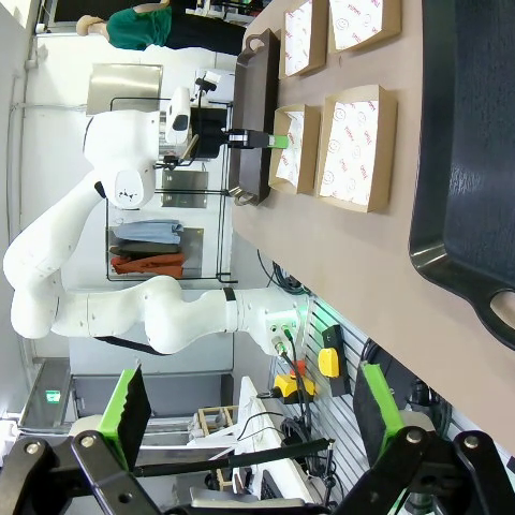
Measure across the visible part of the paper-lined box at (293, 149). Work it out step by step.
Real size ≈ 14.7 cm
Opposite edges: (290, 192), (298, 105)
Size in the image = √((298 - 290)² + (192 - 105)²) = 87 px
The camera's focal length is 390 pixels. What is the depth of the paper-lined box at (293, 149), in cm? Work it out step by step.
Distance = focal length × real size / size in the image = 390 × 14.7 / 87 = 65.9 cm
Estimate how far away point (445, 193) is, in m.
0.316
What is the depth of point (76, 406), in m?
4.012
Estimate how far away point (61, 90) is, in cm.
367.3
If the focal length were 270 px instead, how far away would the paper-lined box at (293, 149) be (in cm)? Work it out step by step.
Distance = focal length × real size / size in the image = 270 × 14.7 / 87 = 45.6 cm
